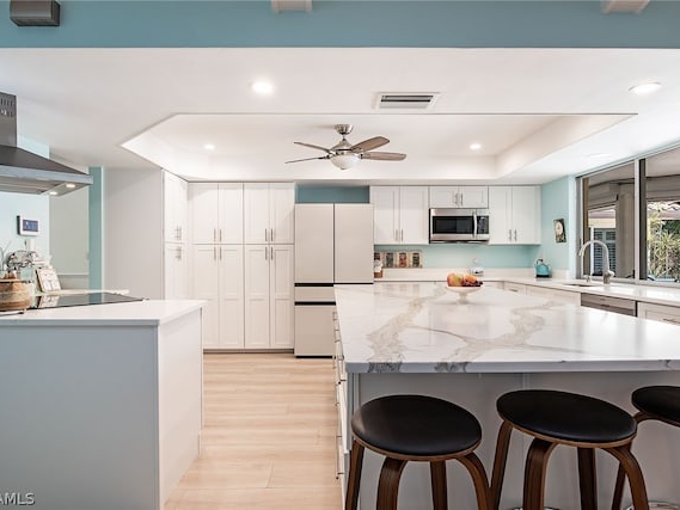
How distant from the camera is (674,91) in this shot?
2436 millimetres

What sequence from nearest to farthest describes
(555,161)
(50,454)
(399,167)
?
(50,454) → (555,161) → (399,167)

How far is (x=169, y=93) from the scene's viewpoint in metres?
2.37

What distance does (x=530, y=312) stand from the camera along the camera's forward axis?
85.5 inches

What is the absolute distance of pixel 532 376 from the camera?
150 cm

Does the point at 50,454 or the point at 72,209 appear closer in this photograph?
the point at 50,454

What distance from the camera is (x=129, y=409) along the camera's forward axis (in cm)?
190

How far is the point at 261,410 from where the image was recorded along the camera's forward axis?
10.5 feet

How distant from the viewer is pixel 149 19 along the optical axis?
190 cm

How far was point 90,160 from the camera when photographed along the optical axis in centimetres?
387

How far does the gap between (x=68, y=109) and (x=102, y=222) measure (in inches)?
74.4

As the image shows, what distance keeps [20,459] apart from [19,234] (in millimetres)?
1542

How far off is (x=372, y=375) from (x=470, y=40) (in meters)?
1.54

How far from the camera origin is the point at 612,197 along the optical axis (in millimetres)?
4416

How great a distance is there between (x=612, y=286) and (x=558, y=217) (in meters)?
1.17

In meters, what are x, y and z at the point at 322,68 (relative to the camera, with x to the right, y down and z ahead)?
(-0.09, -0.92, 2.10)

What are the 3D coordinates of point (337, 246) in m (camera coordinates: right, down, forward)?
(-0.03, -0.10, 4.94)

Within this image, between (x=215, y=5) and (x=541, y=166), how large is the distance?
3582mm

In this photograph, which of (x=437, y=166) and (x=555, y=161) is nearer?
(x=555, y=161)

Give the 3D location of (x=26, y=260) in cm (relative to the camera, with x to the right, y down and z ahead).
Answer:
(-161, 3, 217)

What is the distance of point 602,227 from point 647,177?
0.78 meters

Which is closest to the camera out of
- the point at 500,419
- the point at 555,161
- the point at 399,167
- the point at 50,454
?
the point at 500,419
